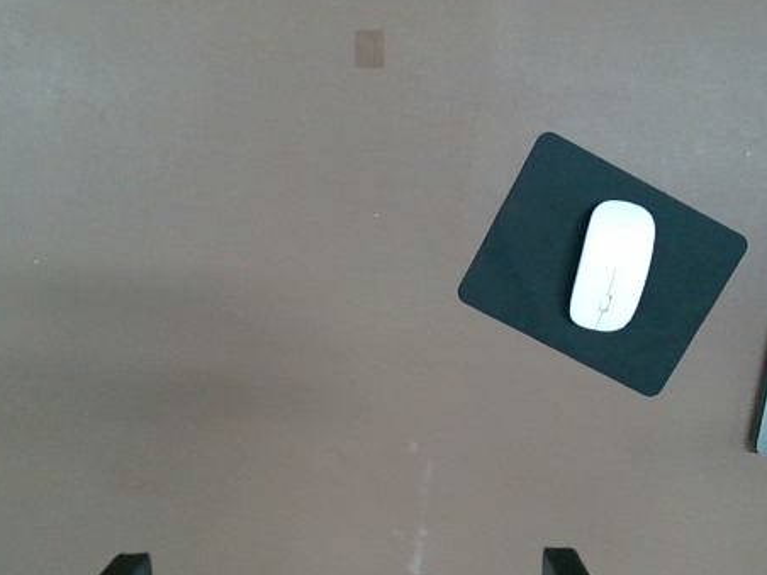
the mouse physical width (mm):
59
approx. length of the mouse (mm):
114
